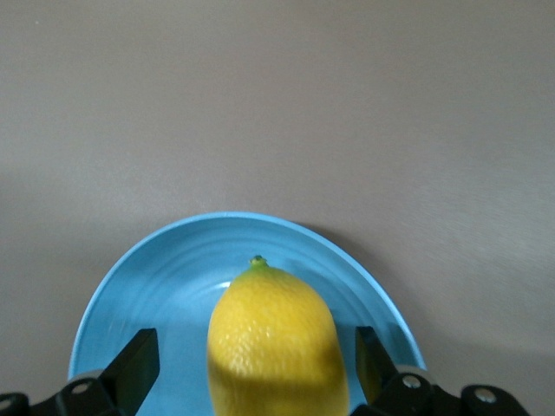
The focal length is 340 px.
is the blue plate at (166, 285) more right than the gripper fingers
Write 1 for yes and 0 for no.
0
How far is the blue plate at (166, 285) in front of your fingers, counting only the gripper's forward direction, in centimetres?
Close to 3.9 cm.
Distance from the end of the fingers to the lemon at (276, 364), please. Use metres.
Looks like 0.037 m.
